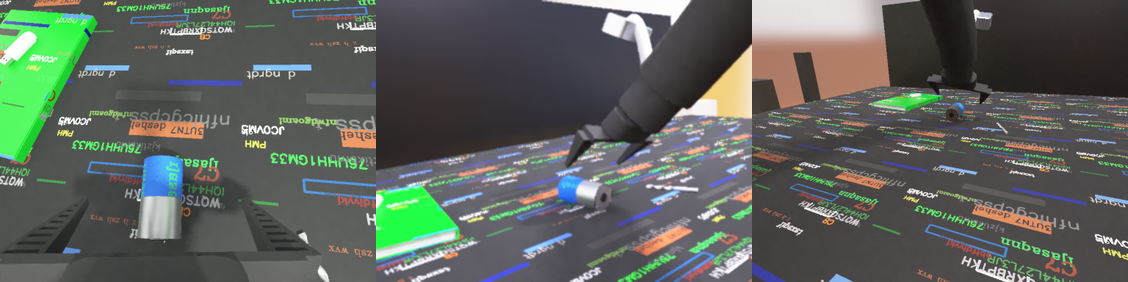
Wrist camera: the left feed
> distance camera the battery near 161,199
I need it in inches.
6.6 in.
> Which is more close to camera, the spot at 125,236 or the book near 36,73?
The spot at 125,236.
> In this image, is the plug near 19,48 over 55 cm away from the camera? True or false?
False.
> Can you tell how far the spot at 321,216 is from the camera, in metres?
0.176 m.
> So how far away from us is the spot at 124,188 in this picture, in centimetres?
20.9 cm.
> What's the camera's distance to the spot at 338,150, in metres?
0.193 m.
